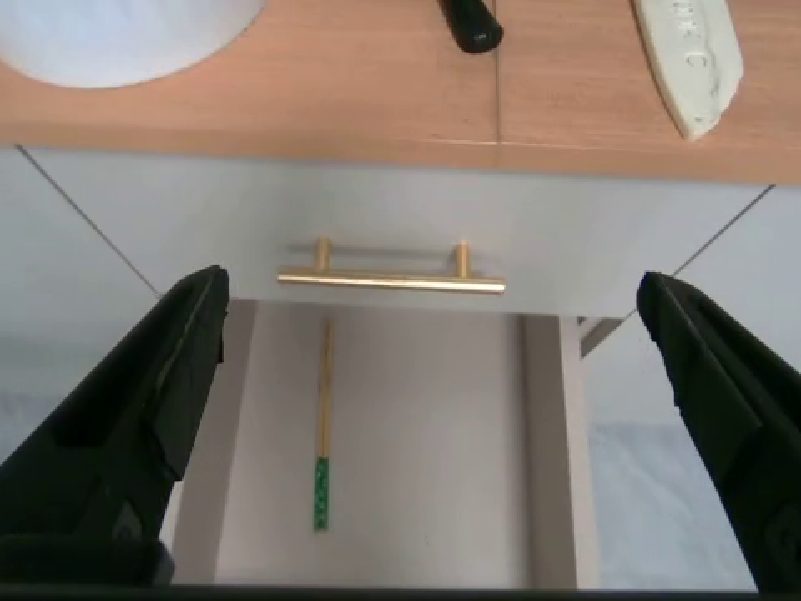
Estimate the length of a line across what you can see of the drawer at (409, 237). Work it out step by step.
Physical size: about 40.8 cm
Edges: (92, 221), (695, 253)
Size in the image = sqrt((695 - 92)^2 + (253 - 221)^2) = 604 px
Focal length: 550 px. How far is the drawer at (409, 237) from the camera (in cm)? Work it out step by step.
Depth = focal length * physical size / size in the image = 550 * 40.8 / 604 = 37.2 cm
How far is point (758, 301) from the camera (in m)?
0.456
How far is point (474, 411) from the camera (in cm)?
60.6
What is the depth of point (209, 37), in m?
0.258
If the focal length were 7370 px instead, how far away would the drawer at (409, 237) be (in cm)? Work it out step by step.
Depth = focal length * physical size / size in the image = 7370 * 40.8 / 604 = 497.8 cm
